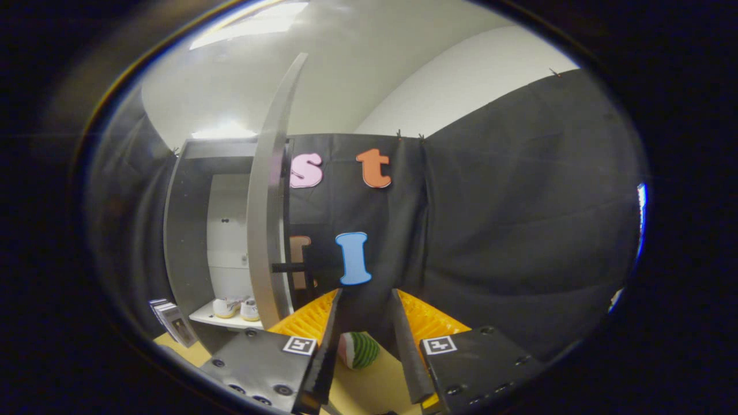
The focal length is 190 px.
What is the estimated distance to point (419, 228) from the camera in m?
0.94

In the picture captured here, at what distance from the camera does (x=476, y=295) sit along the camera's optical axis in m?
0.62

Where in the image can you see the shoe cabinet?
[188, 241]

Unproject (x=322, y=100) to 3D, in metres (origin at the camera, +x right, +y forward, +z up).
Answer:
(-0.550, 1.618, 1.404)

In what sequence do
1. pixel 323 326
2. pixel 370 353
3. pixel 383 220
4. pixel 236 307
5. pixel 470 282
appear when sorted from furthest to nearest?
pixel 383 220, pixel 470 282, pixel 370 353, pixel 236 307, pixel 323 326

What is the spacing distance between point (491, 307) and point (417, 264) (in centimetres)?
45.1

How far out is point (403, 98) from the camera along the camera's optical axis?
1356 millimetres

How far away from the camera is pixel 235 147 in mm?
419

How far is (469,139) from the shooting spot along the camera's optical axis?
74.3 centimetres

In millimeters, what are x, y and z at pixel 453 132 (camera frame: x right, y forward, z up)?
(412, 831, 491)

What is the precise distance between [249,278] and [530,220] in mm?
1052

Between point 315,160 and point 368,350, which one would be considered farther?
point 315,160

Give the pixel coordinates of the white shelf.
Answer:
(202,317)

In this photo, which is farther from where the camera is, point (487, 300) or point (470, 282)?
point (470, 282)

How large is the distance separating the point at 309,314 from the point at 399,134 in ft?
3.93

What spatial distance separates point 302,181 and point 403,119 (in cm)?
100.4

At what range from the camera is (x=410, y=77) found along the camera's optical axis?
4.194 feet

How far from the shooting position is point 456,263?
74.0 centimetres

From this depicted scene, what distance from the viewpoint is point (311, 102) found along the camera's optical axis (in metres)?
1.61
